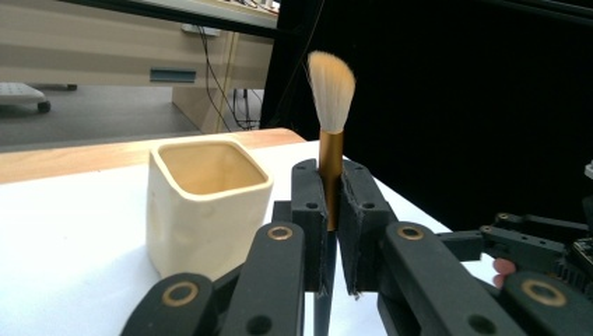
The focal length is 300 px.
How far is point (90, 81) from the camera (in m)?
1.23
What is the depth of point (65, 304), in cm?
22.6
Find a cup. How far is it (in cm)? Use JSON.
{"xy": [210, 184], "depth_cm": 29.7}
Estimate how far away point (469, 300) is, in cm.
5.1
